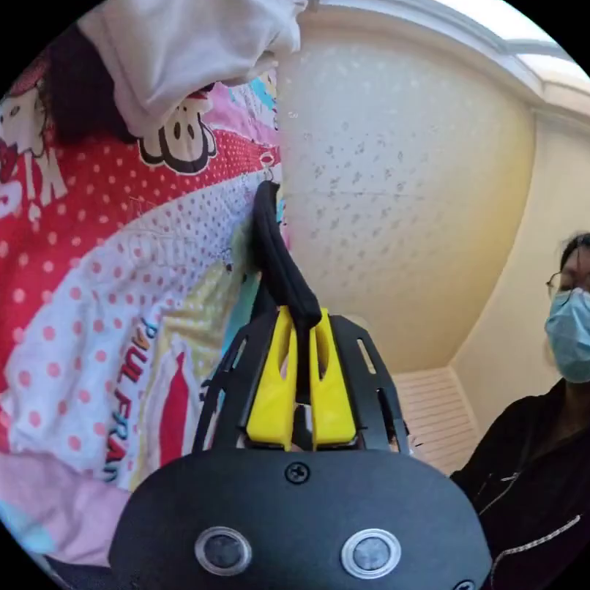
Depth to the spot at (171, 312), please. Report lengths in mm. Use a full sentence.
The spot at (171, 312) lies at roughly 249 mm from the camera.

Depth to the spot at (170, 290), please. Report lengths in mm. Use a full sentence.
The spot at (170, 290) lies at roughly 253 mm from the camera.

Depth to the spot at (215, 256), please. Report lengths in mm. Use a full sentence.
The spot at (215, 256) lies at roughly 382 mm from the camera.

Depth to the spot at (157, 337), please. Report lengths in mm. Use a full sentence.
The spot at (157, 337) lies at roughly 216 mm from the camera.

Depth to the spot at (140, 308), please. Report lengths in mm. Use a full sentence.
The spot at (140, 308) lies at roughly 194 mm from the camera.

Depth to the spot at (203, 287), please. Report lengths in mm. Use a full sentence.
The spot at (203, 287) lies at roughly 333 mm from the camera.

